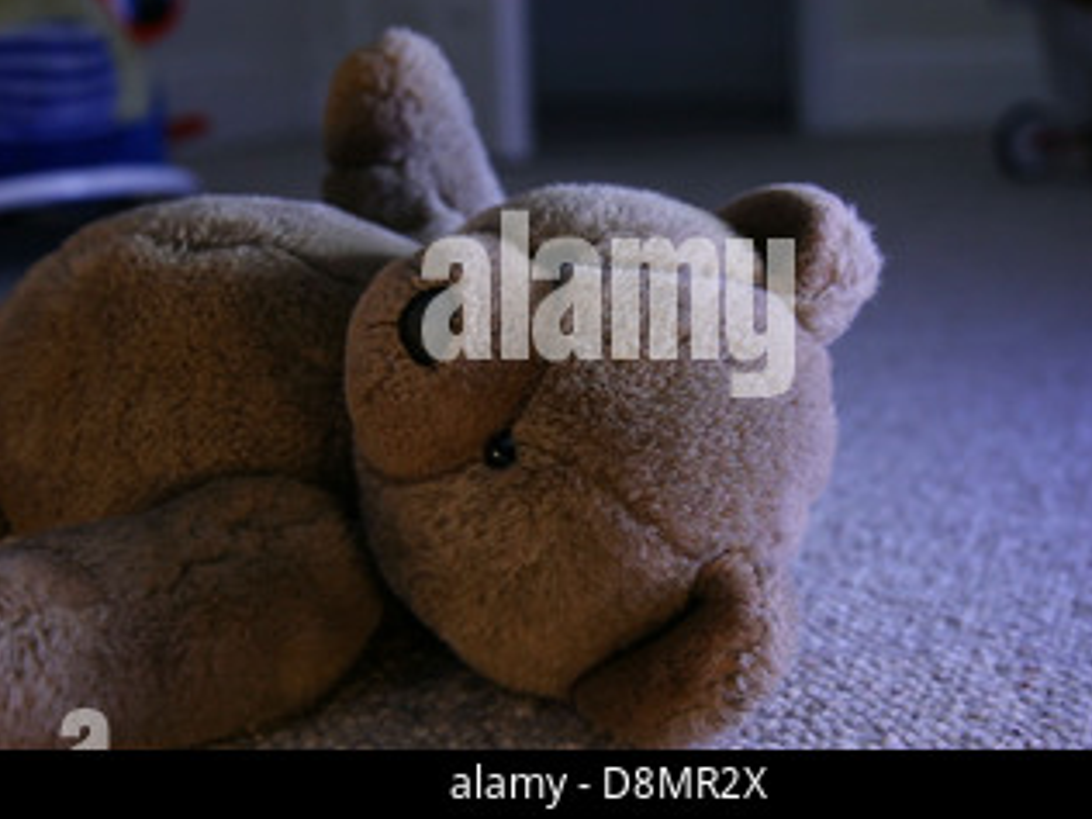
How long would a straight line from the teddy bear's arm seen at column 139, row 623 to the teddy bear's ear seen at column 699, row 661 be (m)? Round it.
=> 0.14 metres
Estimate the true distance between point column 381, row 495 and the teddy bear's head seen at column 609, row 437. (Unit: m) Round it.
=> 0.07 metres
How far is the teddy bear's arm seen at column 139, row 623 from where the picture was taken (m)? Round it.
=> 0.52 metres
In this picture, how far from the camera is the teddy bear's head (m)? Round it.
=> 0.52 metres
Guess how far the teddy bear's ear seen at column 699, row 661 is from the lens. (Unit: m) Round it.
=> 0.51 metres
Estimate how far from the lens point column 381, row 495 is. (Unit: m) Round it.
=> 0.55 metres
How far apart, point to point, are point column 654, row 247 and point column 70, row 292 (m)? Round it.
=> 0.17 metres
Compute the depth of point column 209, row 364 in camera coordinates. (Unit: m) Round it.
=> 0.57 metres
